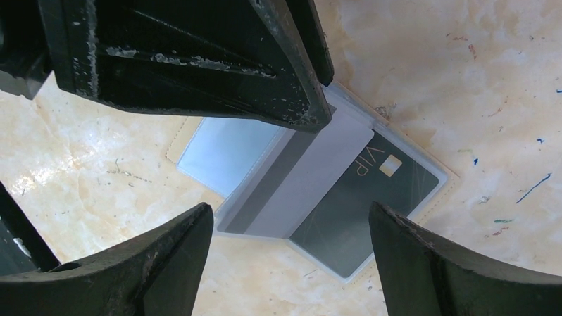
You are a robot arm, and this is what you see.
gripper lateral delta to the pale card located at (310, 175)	0.01 meters right
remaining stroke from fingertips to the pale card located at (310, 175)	0.03 meters
